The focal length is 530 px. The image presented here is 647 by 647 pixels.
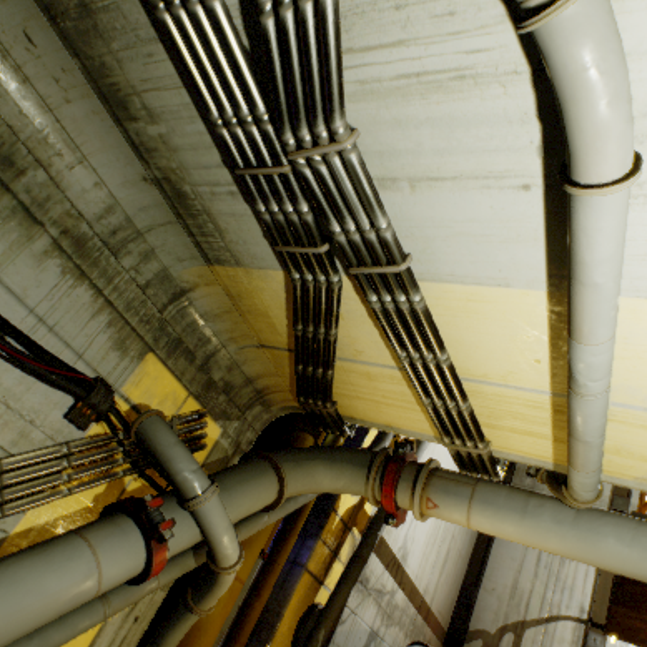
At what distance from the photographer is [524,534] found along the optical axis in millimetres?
4586

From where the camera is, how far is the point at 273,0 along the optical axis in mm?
2465

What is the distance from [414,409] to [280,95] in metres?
3.04

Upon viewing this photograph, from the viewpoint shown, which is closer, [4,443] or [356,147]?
[356,147]

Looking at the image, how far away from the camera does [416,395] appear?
4.64 m

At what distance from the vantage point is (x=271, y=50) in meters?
2.60

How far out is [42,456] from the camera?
3.80m

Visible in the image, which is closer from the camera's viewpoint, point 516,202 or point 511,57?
point 511,57

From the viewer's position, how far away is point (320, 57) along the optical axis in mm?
2556

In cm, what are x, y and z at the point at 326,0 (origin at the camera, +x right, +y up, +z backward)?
(2, 131, -232)

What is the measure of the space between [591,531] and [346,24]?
4.20m

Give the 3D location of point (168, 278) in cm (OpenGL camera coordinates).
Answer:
(-131, 36, -464)

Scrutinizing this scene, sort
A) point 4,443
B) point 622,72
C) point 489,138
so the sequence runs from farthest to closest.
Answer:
point 4,443
point 489,138
point 622,72

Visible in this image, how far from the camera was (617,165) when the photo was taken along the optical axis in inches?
84.6

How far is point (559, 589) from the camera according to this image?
14139 millimetres

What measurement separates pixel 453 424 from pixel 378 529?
14.1 feet

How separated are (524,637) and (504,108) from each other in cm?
1542

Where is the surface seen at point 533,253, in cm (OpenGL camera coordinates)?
(117, 37, -296)

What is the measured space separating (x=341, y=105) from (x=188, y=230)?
6.55 feet

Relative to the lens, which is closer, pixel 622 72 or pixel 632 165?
pixel 622 72

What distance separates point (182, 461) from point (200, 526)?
568mm

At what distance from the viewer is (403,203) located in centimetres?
312

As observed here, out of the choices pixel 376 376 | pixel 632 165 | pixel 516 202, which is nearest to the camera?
pixel 632 165
